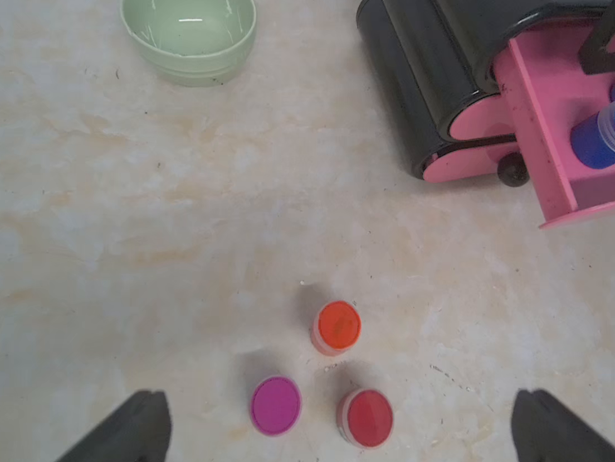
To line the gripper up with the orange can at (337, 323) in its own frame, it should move 1 cm to the right and 11 cm down.
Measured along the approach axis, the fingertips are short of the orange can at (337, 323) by 13 cm.
